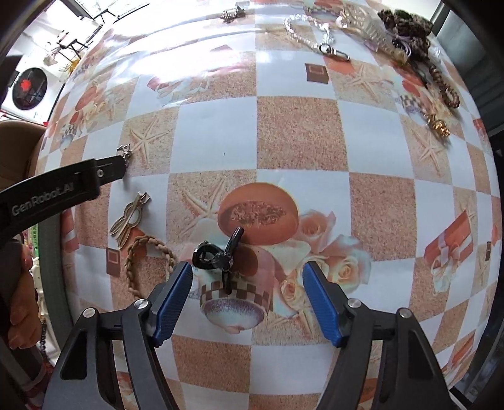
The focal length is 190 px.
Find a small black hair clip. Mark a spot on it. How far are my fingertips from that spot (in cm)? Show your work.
Where the fingertips would meet: pixel (248, 269), depth ≈ 12.9 cm
Small black hair clip: pixel (218, 255), depth ≈ 11.2 cm
Forward = object depth − fingertip depth = 11.2 − 12.9 = -1.7 cm
Right of the fingertips ≈ -1.8 cm
Down from the fingertips ≈ -1.3 cm
Straight-line distance = √(forward² + right² + down²) = √((-1.7)² + (-1.8)² + (-1.3)²) = 2.8 cm
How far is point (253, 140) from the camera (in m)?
0.13
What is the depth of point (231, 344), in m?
0.12
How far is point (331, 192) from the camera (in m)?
0.12
